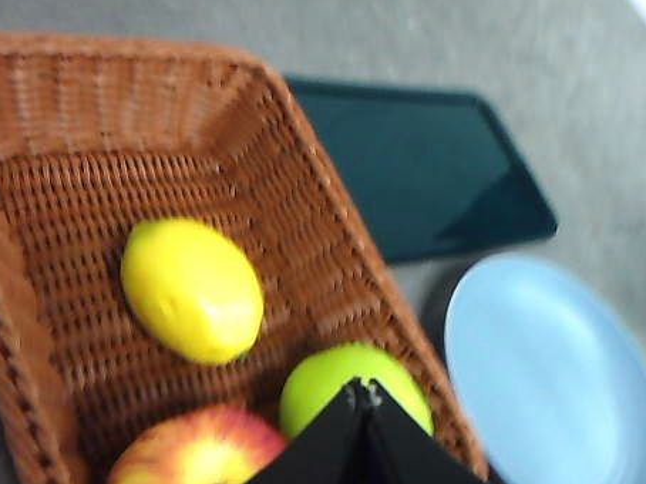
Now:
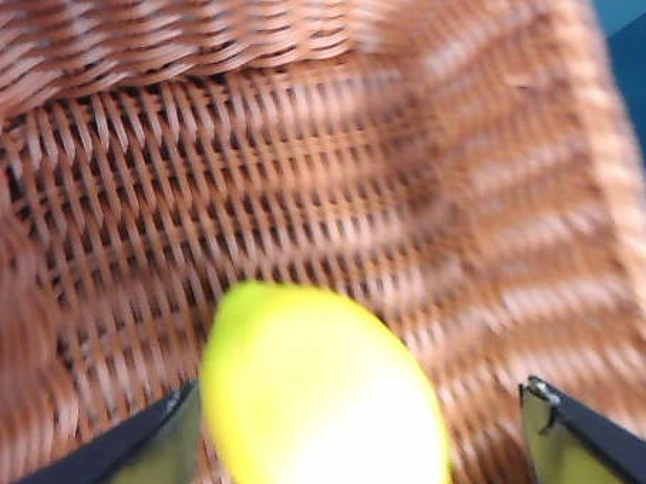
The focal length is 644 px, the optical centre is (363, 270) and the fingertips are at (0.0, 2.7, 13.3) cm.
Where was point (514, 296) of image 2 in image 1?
[292, 259]
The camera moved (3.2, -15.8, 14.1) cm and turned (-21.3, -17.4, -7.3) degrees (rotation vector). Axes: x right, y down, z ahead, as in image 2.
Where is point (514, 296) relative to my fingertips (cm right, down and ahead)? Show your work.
Same point in image 1: (292, 259)
Lens distortion: small
With the camera's turn undone = (292, 259) rotated by (21.3, 17.4, 7.3) degrees = (512, 6)
Disparity in y = 6 - 296 = -290 px
Pixels from centre = 6 - 270 = -264 px
Depth = (focal length × move down - pixels from centre × move ahead) / disparity = (644 × (-15.8) - (-264) × 14.1) / (-290) = (-10175.2 - (-3722.4)) / (-290) = -6452.8 / (-290) = 22.3 cm
Right of the camera = (x - centre x) × depth / focal length = (514 - 363) × 22.3 / 644 = 5.2 cm
Down from the camera = (y - centre y) × depth / focal length = (296 - 270) × 22.3 / 644 = 0.9 cm
Offset = (right, down, depth) - fingertips = (5.2, 0.9, 22.3) - (0.0, 2.7, 13.3) = (5.2, -1.8, 9.0) cm
If I closed now, would that point be between the fingertips? no
